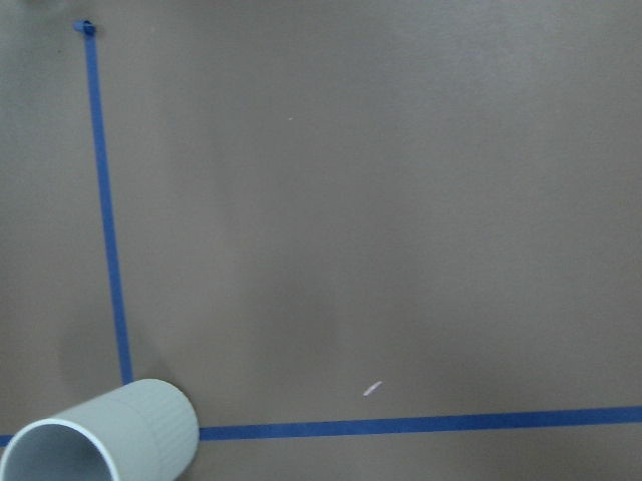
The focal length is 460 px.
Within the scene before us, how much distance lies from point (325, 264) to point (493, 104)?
153 millimetres

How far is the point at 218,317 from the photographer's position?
13.48 inches

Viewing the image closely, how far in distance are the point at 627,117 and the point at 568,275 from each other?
10.3 centimetres

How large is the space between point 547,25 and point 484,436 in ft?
0.875

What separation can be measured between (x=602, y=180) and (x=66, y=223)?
388 mm

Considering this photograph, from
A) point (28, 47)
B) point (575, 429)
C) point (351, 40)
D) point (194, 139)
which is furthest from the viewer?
point (28, 47)

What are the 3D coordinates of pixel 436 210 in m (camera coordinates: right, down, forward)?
(0.076, -0.019, 0.308)

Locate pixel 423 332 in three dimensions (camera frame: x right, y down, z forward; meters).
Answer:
(0.068, 0.062, 0.309)

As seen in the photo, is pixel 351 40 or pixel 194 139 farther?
pixel 194 139

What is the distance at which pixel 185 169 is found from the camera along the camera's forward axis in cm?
34.9

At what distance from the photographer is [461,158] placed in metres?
0.305

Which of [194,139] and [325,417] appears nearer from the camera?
[325,417]

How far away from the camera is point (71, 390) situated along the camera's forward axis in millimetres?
369

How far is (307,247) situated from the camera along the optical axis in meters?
0.328

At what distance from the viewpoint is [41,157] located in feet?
1.238

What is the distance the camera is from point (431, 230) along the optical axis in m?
0.309

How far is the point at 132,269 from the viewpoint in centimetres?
35.8

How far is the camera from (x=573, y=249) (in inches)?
11.41

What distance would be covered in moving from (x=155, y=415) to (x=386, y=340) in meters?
0.161

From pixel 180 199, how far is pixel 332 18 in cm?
17.2

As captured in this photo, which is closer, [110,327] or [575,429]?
[575,429]

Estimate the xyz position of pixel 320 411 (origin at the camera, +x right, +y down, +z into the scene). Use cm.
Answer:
(-0.1, 12.1, 32.4)

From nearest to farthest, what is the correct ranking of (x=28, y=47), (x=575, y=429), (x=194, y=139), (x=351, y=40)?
(x=575, y=429), (x=351, y=40), (x=194, y=139), (x=28, y=47)
